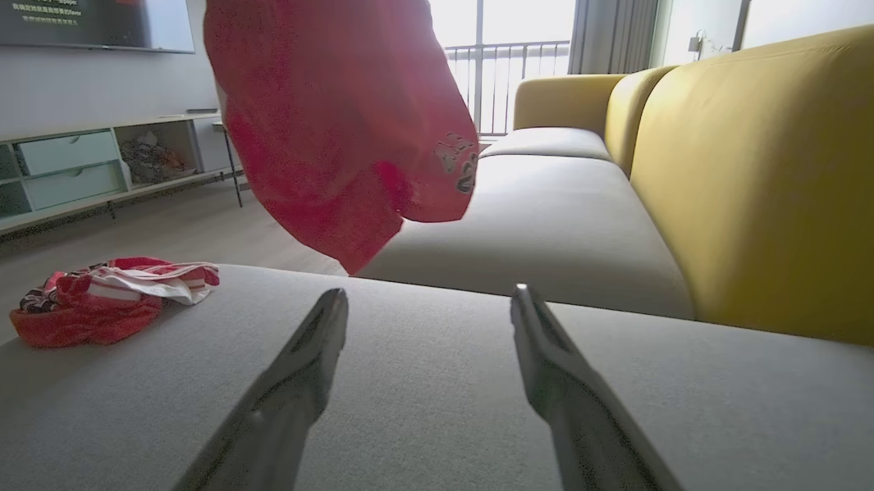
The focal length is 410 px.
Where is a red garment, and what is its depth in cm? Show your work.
Position in the image: (95, 304)
Opposite edges: (106, 263), (123, 338)
Size in the image = sqrt((123 - 106)^2 + (338 - 263)^2) = 77 px
Physical size: about 8.2 cm
Distance from the camera = focal length * physical size / size in the image = 410 * 8.2 / 77 = 43.7 cm
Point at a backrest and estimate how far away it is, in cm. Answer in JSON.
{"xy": [788, 181], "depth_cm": 42.2}
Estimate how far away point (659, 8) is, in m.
2.756
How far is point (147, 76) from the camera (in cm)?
237.0
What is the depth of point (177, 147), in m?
2.380
